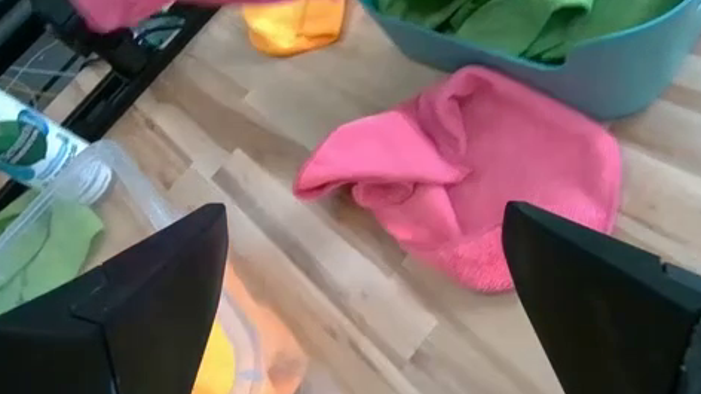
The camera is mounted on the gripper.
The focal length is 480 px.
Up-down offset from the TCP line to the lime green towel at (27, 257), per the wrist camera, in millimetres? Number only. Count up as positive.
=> -160
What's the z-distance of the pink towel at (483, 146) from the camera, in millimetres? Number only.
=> 381
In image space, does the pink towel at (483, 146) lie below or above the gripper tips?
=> Above
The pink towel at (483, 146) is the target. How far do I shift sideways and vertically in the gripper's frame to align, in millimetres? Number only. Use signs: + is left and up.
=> (-113, -82)
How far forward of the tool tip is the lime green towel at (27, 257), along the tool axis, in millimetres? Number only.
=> 222
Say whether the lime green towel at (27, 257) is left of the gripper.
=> Yes
